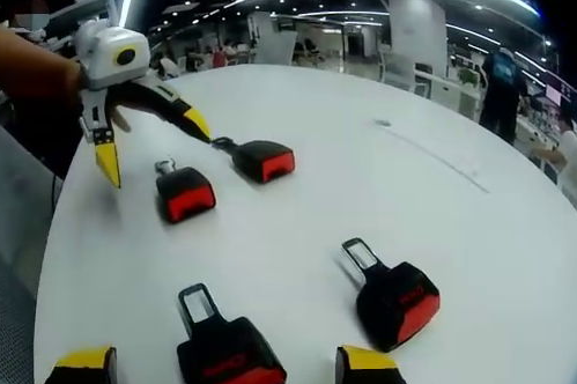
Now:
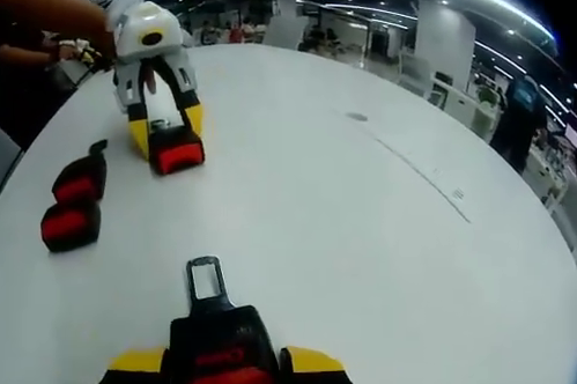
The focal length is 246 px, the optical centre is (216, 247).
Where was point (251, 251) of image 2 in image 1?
[372, 239]
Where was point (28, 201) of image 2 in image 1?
[103, 225]
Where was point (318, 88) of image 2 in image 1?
[335, 100]
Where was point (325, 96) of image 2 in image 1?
[345, 108]
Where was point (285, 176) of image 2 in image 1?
[360, 180]
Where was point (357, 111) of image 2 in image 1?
[377, 118]
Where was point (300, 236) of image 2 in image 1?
[395, 223]
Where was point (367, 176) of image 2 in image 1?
[412, 173]
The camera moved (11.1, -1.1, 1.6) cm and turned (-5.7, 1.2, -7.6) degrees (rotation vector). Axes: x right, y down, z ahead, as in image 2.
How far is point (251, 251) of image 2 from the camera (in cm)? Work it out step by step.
Same point in image 1: (372, 239)
Lens distortion: too large to triangulate
Depth: about 17.5 cm
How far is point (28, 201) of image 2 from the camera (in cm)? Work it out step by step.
Same point in image 1: (103, 225)
Lens distortion: too large to triangulate
Depth: about 24.8 cm
